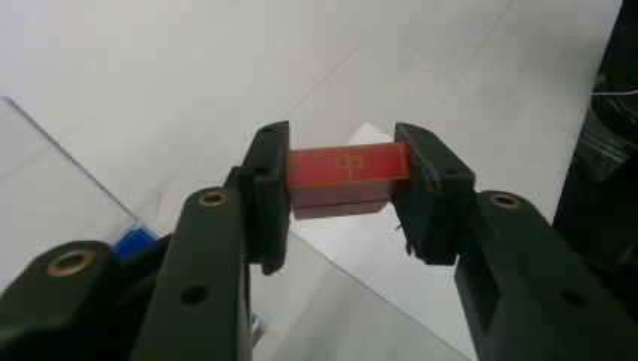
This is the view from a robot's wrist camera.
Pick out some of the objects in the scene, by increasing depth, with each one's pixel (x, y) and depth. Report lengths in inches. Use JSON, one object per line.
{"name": "blue plastic object", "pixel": [137, 238], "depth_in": 6.8}
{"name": "clear plastic container", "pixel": [48, 200], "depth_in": 7.7}
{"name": "white paper sheet", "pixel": [370, 248], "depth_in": 8.0}

